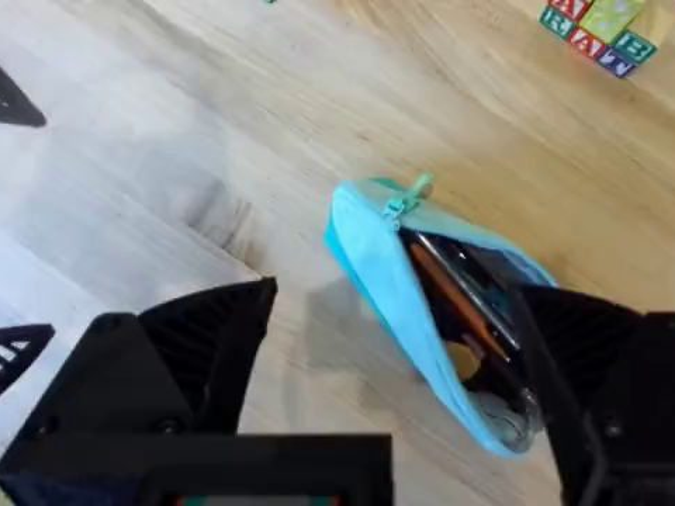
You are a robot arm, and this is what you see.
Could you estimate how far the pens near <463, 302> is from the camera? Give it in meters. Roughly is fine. Depth: 0.38 m.
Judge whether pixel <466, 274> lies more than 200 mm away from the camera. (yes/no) Yes.
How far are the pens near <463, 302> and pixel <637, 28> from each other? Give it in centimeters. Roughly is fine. Roughly 25 cm in a straight line.
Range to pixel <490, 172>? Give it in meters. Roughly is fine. Pixel <490, 172> sits about 0.43 m away.
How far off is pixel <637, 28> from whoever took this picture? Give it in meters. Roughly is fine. Close to 0.37 m.
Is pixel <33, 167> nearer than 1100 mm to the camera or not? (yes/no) Yes.
